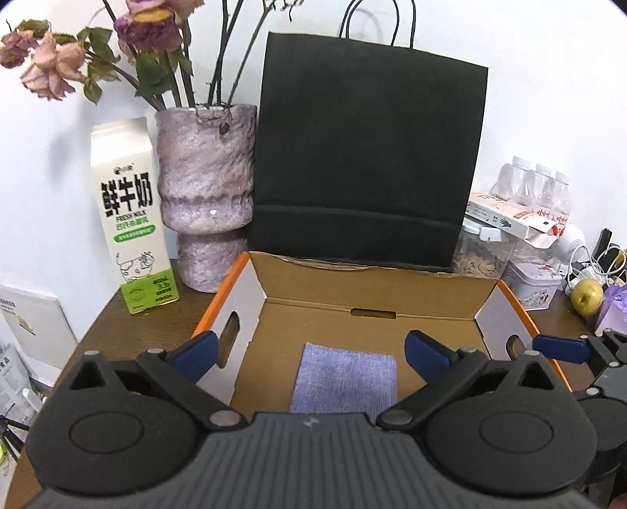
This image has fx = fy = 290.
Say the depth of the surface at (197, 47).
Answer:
Approx. 32 centimetres
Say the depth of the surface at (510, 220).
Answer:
Approx. 31 centimetres
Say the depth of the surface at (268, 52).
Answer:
Approx. 25 centimetres
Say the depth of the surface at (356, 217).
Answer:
Approx. 33 centimetres
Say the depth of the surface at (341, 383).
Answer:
Approx. 26 centimetres
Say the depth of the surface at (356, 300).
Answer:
Approx. 36 centimetres
